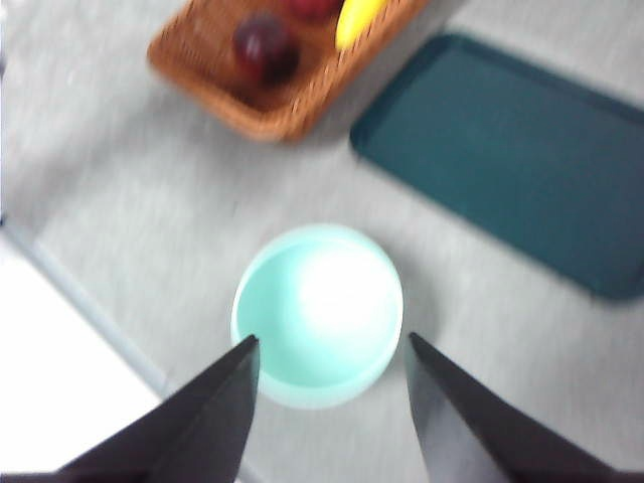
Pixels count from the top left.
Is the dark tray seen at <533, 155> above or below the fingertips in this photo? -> above
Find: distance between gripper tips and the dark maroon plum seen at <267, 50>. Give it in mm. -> 358
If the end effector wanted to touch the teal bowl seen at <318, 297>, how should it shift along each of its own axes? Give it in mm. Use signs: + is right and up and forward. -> [-10, -106, 226]
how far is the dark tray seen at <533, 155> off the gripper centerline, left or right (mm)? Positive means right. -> 165
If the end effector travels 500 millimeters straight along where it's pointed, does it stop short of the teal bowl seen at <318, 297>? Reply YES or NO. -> NO
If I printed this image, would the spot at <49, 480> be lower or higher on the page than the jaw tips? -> lower
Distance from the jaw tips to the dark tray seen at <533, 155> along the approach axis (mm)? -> 266
